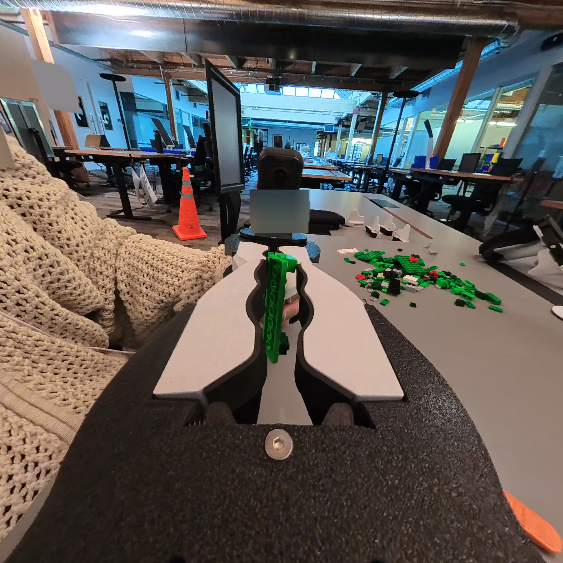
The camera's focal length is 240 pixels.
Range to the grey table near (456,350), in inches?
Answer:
around 10.7 in
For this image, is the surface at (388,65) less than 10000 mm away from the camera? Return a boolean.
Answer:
true
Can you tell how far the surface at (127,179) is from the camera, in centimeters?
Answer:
around 398.2 cm
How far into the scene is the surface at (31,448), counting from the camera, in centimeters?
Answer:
around 17.5 cm
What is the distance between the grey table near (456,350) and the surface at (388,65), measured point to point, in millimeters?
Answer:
around 5619 mm
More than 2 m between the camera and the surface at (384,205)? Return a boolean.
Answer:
false
